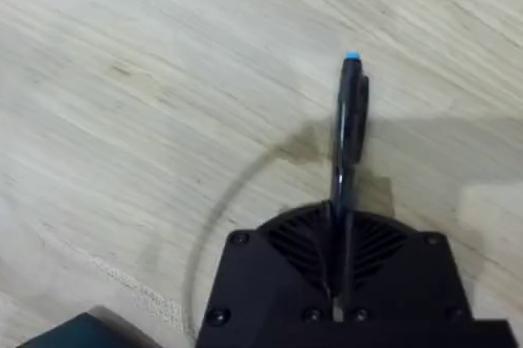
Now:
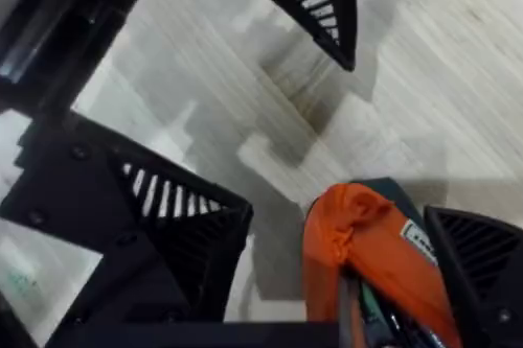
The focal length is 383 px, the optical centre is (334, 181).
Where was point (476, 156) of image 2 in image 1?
[187, 243]
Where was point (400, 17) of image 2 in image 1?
[32, 102]
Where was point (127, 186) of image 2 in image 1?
moved
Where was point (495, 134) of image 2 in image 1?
[198, 208]
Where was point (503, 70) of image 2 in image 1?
[179, 126]
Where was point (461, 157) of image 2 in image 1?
[171, 250]
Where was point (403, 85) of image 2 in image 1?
[69, 186]
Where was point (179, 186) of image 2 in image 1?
moved
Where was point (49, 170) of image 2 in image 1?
moved
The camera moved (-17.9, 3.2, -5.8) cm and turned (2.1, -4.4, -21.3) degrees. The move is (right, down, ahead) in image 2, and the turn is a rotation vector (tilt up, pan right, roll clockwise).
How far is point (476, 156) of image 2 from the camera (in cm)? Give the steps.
Match in image 1: (187, 243)
Lens distortion: small
Corrected for the turn = (187, 243) rotated by (-2.1, 4.4, 21.3) degrees = (204, 204)
Disparity in x = 204 − 476 = -272 px
Pixels from centre = 204 − 334 = -130 px
Depth = (focal length × move right − pixels from centre × move ahead) ÷ disparity = (383 × (-17.9) − (-130) × (-5.8)) ÷ (-272) = (-6855.7 − 754) ÷ (-272) = -7609.7 ÷ (-272) = 28.0 cm
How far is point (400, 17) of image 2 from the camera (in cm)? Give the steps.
Match in image 1: (32, 102)
Lens distortion: small
Corrected for the turn = (32, 102) rotated by (-2.1, 4.4, 21.3) degrees = (122, 27)
Disparity in x = 122 − 400 = -278 px
Pixels from centre = 122 − 334 = -212 px
Depth = (focal length × move right − pixels from centre × move ahead) ÷ disparity = (383 × (-17.9) − (-212) × (-5.8)) ÷ (-278) = (-6855.7 − 1229.6) ÷ (-278) = -8085.3 ÷ (-278) = 29.1 cm
